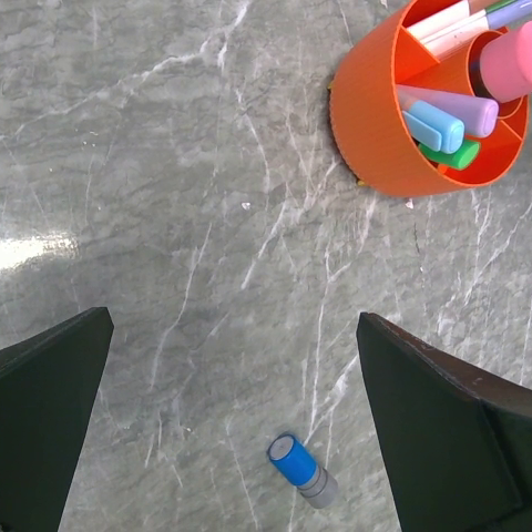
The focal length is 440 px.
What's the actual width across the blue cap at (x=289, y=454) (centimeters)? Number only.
2.6
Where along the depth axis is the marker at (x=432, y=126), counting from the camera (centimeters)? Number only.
27.7
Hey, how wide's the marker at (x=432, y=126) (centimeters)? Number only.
2.2
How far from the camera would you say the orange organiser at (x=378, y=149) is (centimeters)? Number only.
32.6
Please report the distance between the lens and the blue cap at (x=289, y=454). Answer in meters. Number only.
0.336
